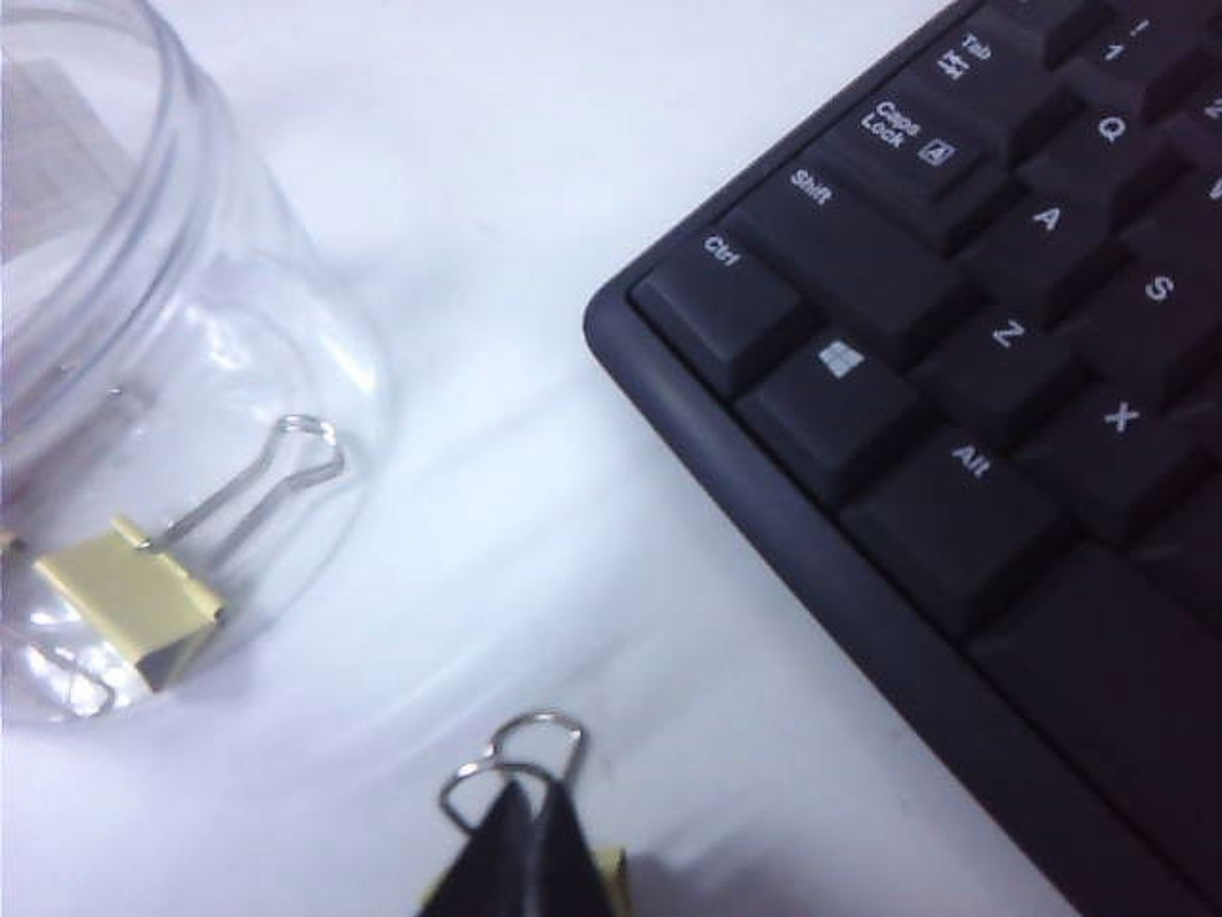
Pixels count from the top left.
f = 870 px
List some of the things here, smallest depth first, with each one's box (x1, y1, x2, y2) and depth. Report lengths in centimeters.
- clear plastic jar: [0, 0, 388, 720]; 10.2 cm
- black keyboard: [586, 0, 1222, 917]; 12.8 cm

